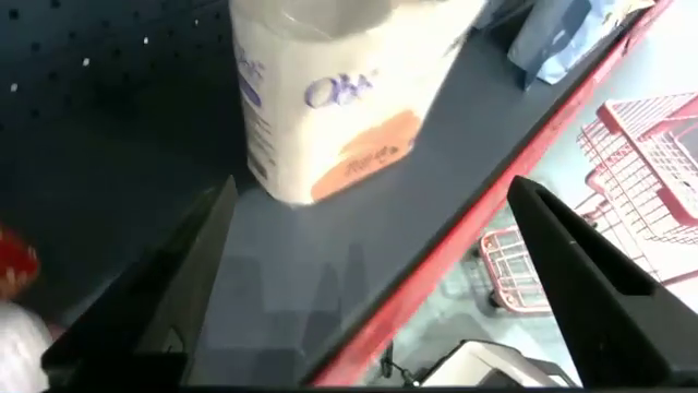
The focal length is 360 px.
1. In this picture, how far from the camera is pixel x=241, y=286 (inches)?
9.9 inches
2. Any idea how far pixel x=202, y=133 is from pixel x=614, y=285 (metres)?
0.312 metres
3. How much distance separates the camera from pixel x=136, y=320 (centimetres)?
7.0 centimetres
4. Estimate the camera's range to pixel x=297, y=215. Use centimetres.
28.4 centimetres
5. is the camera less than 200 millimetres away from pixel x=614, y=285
yes
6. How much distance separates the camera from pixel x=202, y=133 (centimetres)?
31.3 centimetres
